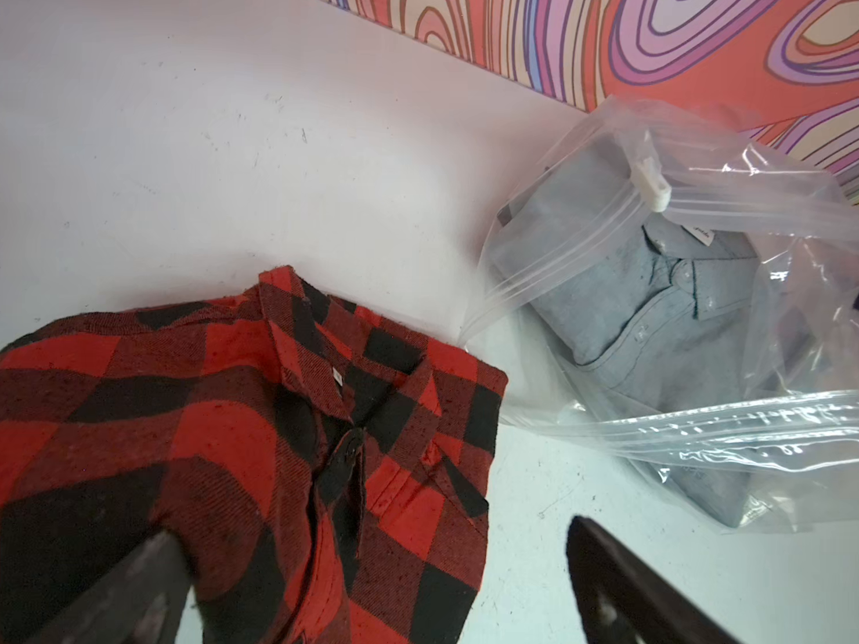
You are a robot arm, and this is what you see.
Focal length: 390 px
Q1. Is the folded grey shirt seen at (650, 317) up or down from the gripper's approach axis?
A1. Down

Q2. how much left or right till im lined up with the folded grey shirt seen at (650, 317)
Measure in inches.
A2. Right by 8.9 inches

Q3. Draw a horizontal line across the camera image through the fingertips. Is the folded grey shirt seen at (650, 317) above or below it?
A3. Above

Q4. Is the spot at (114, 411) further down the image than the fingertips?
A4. No

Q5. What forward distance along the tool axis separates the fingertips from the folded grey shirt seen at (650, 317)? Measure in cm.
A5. Roughly 22.7 centimeters

